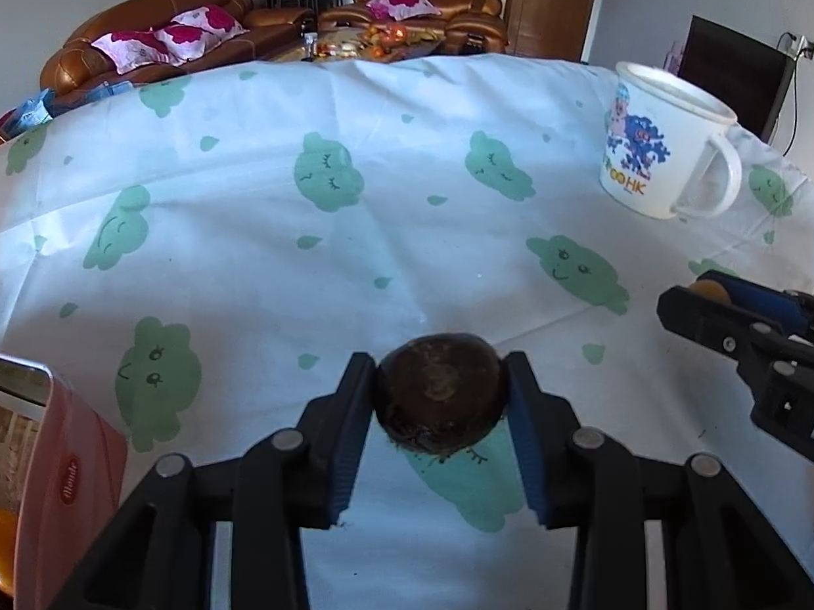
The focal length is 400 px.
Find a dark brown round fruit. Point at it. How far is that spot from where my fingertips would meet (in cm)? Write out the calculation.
Where the fingertips would meet: at (437, 366), depth ≈ 13.1 cm
Dark brown round fruit: at (441, 394), depth ≈ 10.2 cm
Ahead = object depth − fingertip depth = 10.2 − 13.1 = -2.9 cm
Right of the fingertips ≈ 0.1 cm
Down from the fingertips ≈ 0.0 cm
Total distance = √(ahead² + right² + down²) = √((-2.9)² + 0.1² + 0.0²) = 2.9 cm
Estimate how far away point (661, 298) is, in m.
0.143
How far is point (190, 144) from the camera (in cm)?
22.8
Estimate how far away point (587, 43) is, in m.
3.575
